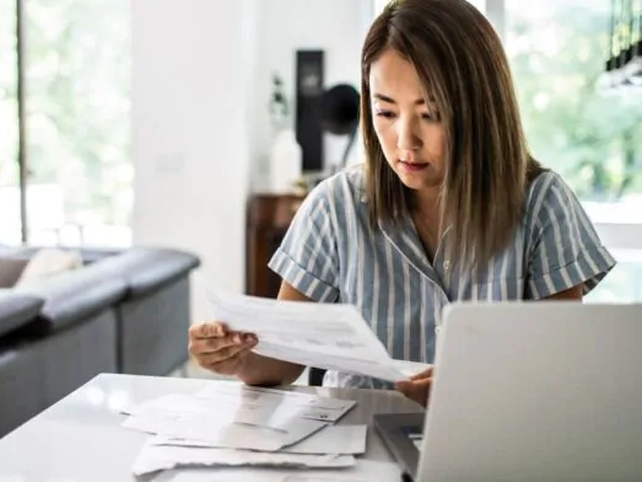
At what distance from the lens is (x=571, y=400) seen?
714mm

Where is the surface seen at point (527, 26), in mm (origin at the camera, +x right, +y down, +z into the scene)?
(1070, -1112, 4473)

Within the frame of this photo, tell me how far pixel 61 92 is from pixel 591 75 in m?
2.92

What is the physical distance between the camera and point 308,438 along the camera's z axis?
3.18ft

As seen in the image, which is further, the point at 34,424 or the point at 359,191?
the point at 359,191

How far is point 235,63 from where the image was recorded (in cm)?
421

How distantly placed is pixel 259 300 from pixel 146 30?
3.65 m

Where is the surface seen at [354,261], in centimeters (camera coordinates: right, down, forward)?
(5, 3, 130)

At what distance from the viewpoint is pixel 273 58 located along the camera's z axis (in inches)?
179

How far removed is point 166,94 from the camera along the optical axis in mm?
4284

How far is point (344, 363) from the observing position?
0.96 m

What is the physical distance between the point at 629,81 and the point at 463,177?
8.79ft

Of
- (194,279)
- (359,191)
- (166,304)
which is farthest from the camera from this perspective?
(194,279)

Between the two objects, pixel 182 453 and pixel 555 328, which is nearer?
pixel 555 328

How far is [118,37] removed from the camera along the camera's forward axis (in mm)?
4832

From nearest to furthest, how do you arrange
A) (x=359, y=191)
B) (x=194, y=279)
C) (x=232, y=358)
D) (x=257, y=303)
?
(x=257, y=303), (x=232, y=358), (x=359, y=191), (x=194, y=279)

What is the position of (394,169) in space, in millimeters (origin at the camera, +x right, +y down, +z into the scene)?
(104, -102, 1217)

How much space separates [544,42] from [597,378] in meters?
4.05

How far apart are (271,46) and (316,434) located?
377 centimetres

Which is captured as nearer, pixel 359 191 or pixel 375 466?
pixel 375 466

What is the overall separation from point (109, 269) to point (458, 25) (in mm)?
1957

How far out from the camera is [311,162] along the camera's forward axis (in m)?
4.56

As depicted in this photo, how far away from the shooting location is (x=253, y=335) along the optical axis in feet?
3.37
